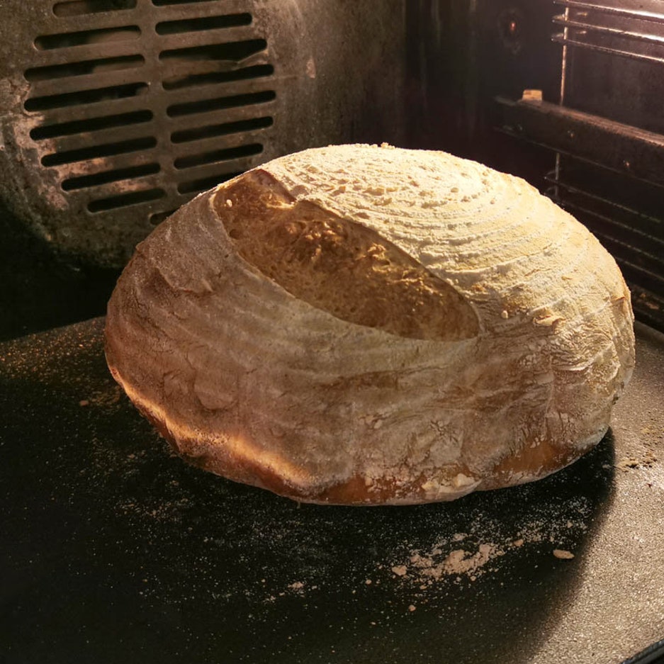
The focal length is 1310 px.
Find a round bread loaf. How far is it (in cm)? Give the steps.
Pixel: (373, 328)
Endpoints: (109, 321), (633, 340)
Size in pixels = √((633 - 109)² + (340 - 321)²) = 524 px
Physical size ≈ 24.0 cm
Depth = focal length × physical size / size in pixels = 1310 × 24.0 / 524 = 60.0 cm
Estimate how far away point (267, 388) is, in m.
0.588
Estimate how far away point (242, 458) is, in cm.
60.0
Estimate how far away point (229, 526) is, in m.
0.595
